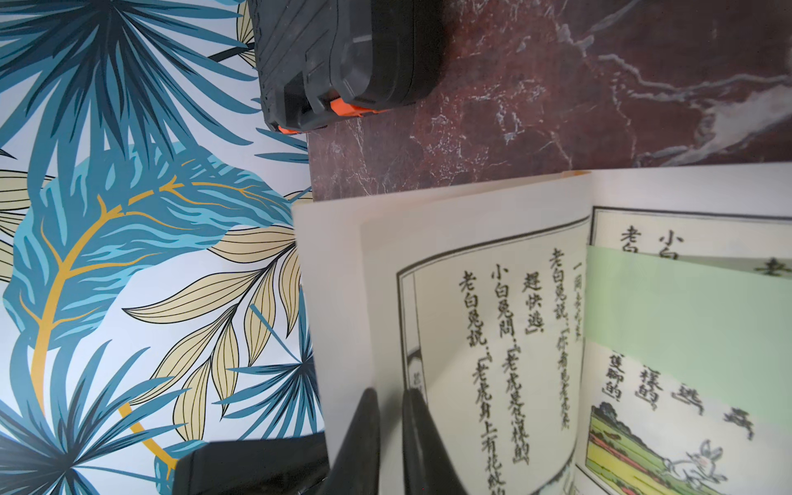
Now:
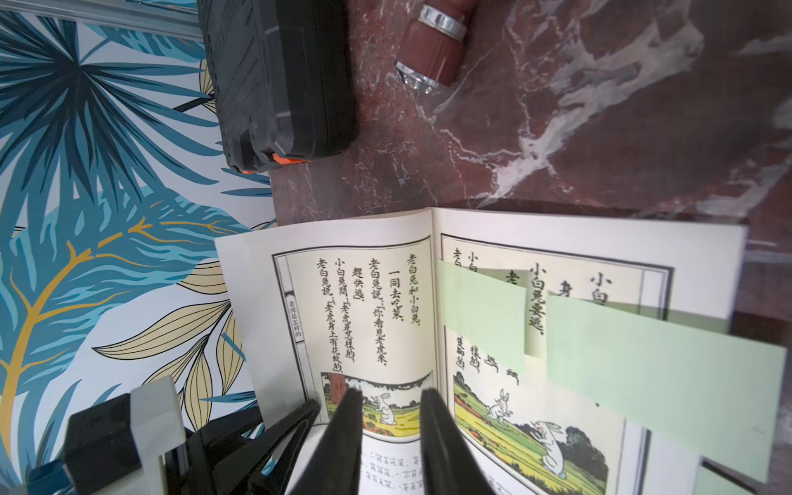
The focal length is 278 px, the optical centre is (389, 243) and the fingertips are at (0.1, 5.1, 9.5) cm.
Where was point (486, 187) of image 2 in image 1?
[685, 138]
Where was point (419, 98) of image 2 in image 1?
[563, 13]
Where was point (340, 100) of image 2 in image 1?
[433, 24]
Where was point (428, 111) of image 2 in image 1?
[579, 31]
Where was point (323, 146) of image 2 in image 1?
[404, 88]
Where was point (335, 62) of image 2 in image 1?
out of view
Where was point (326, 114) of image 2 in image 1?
[414, 42]
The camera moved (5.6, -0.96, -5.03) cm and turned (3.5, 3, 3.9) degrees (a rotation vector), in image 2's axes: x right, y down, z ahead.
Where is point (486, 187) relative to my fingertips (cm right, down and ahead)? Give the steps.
Match in image 1: (685, 138)
Lens distortion: small
Corrected for the turn = (685, 138) rotated by (-3.5, -3, -3.9) degrees = (643, 144)
Parallax in x = 643 - 486 = 157 px
Pixels from centre = 643 - 389 = 254 px
Depth = (focal length * move right - pixels from centre * move ahead) / parallax = (278 * 5.6 - 254 * (-5.03)) / 157 = (1556.8 - (-1277.62)) / 157 = 2834.42 / 157 = 18.1 cm
Right of the camera ~ 6.3 cm
Down from the camera ~ -3.4 cm
Offset = (right, down, depth) - fingertips = (6.3, -3.4, 18.1) - (0.1, 5.1, 9.5) = (6.2, -8.5, 8.6) cm
Between the fingers? no
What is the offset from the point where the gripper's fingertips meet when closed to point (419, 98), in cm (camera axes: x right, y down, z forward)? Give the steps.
Match in image 1: (563, 13)
Lens distortion: small
Corrected for the turn = (563, 13) rotated by (-3.5, -3, -3.9) degrees = (522, 36)
Parallax in x = 522 - 419 = 103 px
Pixels from centre = 522 - 389 = 133 px
Depth = (focal length * move right - pixels from centre * move ahead) / parallax = (278 * 5.6 - 133 * (-5.03)) / 103 = (1556.8 - (-668.99)) / 103 = 2225.79 / 103 = 21.6 cm
Right of the camera ~ 2.3 cm
Down from the camera ~ -10.5 cm
Offset = (right, down, depth) - fingertips = (2.3, -10.5, 21.6) - (0.1, 5.1, 9.5) = (2.2, -15.6, 12.1) cm
Between the fingers? no
